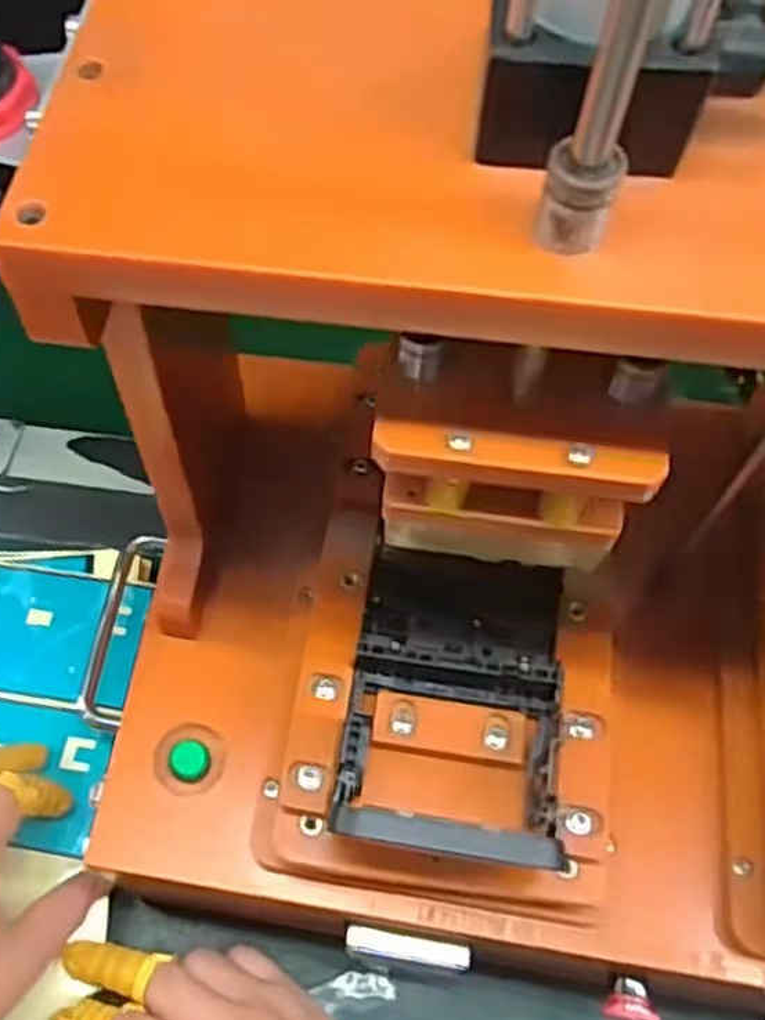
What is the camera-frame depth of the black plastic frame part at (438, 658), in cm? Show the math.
Edge pixels: (447, 554), (447, 857)
Actual size across the line of sight ≈ 10.9 cm
Apparent size = 857 - 554 = 303 px
Focal length ≈ 940 px
Depth = focal length × actual size / apparent size = 940 × 10.9 / 303 = 33.8 cm
